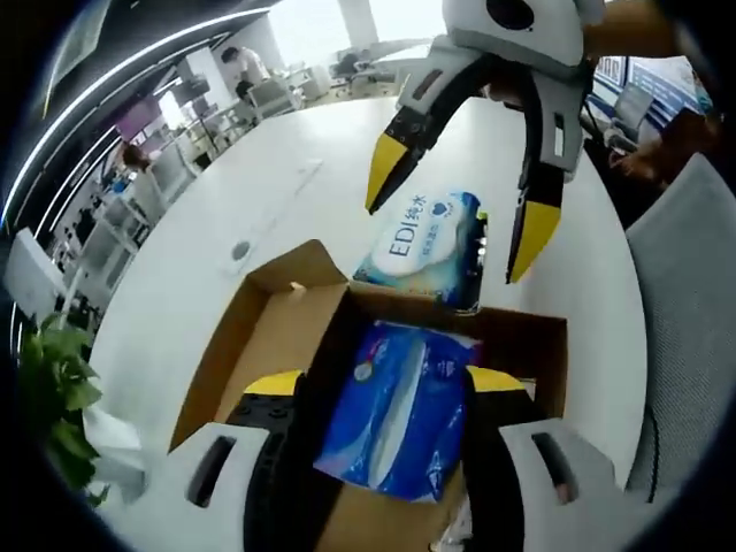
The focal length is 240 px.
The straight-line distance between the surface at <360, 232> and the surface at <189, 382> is 32.6 cm.
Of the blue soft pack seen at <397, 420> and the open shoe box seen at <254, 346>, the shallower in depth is the blue soft pack.
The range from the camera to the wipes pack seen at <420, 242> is 20.8 cm.
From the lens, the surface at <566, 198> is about 28.7 cm away.
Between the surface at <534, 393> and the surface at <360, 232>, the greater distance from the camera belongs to the surface at <360, 232>.
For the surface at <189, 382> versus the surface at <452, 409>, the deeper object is the surface at <189, 382>.
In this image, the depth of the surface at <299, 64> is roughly 325.4 cm.
